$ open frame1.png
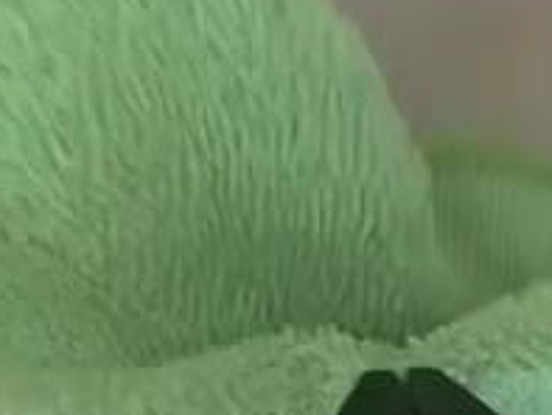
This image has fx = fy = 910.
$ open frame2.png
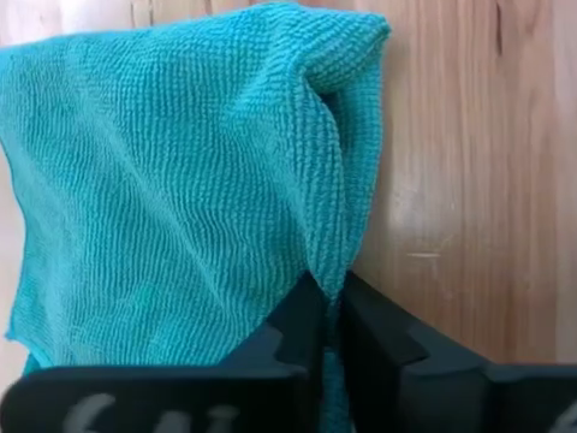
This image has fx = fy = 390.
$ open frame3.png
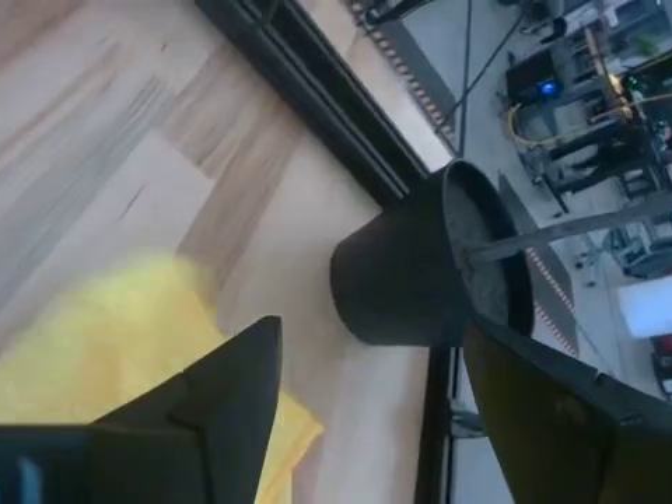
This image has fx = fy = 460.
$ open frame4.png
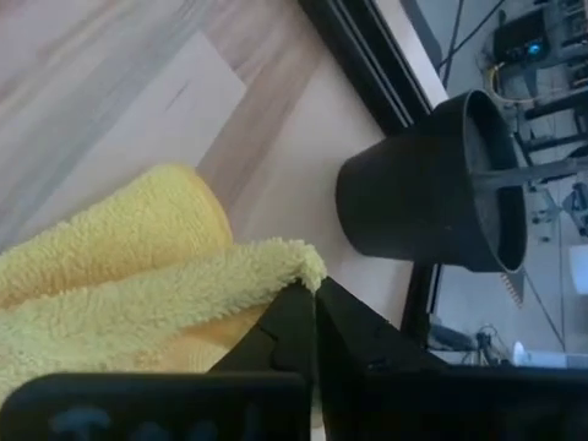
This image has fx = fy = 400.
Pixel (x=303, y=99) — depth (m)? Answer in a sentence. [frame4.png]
Its depth is about 0.29 metres.
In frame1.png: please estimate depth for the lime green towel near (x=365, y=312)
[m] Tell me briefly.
0.15 metres or so.
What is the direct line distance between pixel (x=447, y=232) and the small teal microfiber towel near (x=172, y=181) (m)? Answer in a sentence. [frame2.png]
It's about 0.07 metres.
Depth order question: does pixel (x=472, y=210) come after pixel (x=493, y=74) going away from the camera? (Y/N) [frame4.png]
N
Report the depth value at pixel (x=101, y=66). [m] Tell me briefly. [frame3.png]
About 0.22 metres from the camera.
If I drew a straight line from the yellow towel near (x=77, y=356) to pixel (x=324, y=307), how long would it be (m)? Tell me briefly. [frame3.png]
About 0.15 metres apart.
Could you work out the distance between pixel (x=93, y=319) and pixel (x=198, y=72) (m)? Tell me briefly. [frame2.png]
Roughly 0.09 metres.
